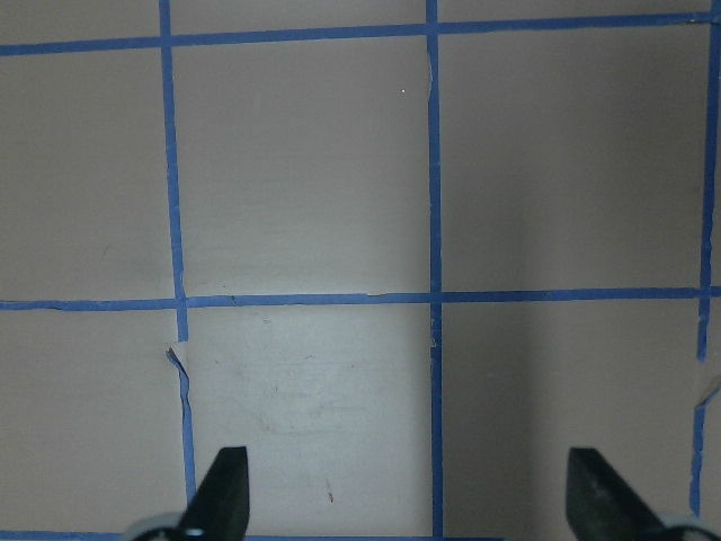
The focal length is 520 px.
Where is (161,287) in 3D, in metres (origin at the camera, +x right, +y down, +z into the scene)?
(-0.193, 0.017, 0.495)

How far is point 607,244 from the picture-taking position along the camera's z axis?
47.0cm

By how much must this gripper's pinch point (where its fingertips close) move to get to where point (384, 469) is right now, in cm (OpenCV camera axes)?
(0.7, 13.4, 34.1)

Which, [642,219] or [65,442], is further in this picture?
[65,442]

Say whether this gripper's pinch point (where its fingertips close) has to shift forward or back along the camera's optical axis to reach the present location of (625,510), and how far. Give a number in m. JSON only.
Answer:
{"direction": "back", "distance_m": 0.047}

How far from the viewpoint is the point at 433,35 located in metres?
0.458

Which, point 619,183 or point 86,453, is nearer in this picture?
point 619,183

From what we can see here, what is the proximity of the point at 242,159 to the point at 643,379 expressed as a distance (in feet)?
1.382

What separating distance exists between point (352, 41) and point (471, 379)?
32.6 cm

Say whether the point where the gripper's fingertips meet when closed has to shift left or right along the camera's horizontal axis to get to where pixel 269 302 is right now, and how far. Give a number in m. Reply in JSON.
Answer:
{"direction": "left", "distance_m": 0.102}

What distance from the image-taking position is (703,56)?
17.69 inches

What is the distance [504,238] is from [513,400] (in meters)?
0.152

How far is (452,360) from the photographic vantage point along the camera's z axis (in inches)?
19.18

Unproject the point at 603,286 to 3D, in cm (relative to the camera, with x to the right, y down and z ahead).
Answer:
(21.6, 1.6, 47.4)

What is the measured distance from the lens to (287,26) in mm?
464

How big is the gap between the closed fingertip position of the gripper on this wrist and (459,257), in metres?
0.332

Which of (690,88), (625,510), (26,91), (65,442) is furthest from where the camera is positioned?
(65,442)

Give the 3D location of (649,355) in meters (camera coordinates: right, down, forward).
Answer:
(0.261, 0.079, 0.478)

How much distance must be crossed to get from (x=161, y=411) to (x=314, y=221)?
23.9 centimetres

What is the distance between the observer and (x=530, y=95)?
1.508 feet

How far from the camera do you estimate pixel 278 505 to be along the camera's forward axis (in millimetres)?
511

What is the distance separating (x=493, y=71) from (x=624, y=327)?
0.852 ft

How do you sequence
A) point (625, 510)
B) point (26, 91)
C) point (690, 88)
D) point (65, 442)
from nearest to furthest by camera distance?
point (625, 510), point (690, 88), point (26, 91), point (65, 442)

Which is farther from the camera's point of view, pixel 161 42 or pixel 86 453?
pixel 86 453

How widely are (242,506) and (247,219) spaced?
368 millimetres

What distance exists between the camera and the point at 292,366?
496 mm

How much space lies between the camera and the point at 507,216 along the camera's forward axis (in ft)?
1.546
